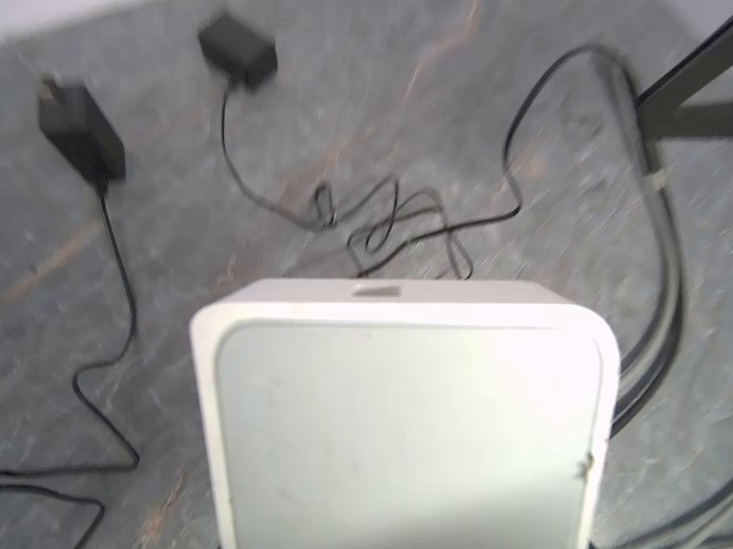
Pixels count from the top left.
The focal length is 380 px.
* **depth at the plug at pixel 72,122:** 231 mm
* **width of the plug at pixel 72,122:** 35 mm
